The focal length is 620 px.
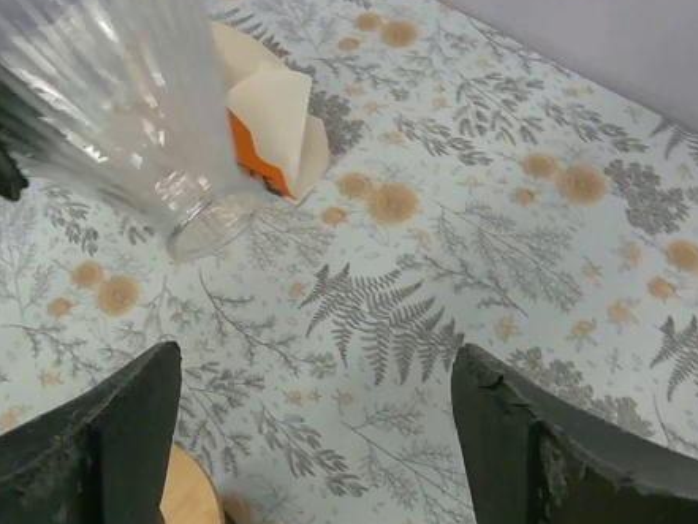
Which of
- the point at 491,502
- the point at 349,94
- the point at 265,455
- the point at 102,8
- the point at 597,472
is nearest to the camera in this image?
the point at 597,472

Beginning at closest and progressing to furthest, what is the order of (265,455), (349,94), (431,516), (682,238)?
(431,516) < (265,455) < (682,238) < (349,94)

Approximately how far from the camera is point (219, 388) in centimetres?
50.6

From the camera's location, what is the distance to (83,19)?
0.543 feet

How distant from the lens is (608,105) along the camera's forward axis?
616mm

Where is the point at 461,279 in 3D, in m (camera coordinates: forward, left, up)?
(0.539, -0.096, -0.015)

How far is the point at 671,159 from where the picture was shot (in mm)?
582

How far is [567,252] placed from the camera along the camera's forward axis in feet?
1.785

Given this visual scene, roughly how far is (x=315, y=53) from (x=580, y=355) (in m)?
0.415

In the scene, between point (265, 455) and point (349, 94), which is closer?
point (265, 455)

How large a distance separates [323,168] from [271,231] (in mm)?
82

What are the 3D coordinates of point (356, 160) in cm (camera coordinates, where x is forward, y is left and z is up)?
(60.7, -0.7, 9.8)

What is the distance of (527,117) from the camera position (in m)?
0.617

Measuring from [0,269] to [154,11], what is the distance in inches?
19.45

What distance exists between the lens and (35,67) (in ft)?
0.538

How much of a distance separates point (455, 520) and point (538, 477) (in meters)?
0.391

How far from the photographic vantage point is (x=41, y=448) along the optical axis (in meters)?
0.083

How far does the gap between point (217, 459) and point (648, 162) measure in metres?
0.463

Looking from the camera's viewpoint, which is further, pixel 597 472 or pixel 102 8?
pixel 102 8

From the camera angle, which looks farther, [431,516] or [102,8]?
[431,516]

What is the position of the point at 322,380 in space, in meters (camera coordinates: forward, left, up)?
(0.504, 0.022, -0.097)

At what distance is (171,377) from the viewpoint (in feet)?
0.453
